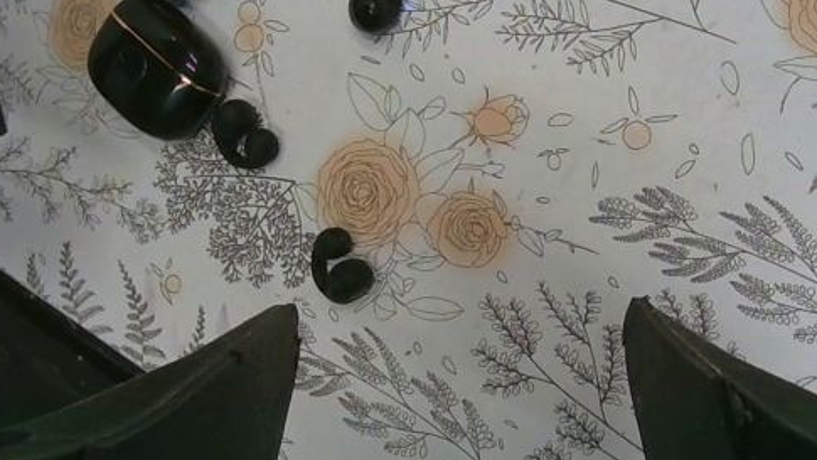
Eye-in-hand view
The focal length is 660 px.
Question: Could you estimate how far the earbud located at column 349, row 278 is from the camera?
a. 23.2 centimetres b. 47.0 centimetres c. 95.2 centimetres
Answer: a.

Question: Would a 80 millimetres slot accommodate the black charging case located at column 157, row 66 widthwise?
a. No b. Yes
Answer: b.

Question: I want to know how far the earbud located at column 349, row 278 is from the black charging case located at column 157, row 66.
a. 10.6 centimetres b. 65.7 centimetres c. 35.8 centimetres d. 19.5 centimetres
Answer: a.

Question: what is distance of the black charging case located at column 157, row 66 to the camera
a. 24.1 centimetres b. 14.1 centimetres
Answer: a.

